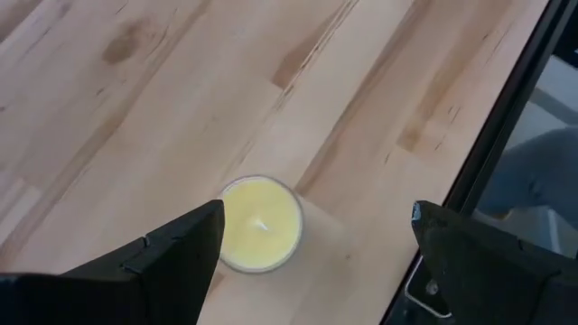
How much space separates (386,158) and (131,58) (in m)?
0.19

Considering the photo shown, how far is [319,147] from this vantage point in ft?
0.68

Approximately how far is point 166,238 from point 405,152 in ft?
0.60

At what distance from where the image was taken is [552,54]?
0.24 m

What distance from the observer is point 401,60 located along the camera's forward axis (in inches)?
8.86

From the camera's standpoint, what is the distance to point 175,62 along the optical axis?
0.679 feet

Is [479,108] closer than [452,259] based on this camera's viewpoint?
No

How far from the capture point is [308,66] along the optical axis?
21.7 centimetres

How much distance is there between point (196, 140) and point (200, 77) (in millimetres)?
46

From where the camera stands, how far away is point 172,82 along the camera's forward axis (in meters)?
0.20

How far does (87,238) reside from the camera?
183 millimetres

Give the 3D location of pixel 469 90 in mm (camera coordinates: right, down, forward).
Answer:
(139, -58, 227)

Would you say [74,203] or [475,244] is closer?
[475,244]

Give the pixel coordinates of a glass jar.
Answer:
(260, 224)

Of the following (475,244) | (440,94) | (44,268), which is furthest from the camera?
(440,94)

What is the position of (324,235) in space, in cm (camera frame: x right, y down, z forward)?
(2.3, 4.8, 19.8)

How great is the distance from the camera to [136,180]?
19.2 centimetres

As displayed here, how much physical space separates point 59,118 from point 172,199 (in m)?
0.09
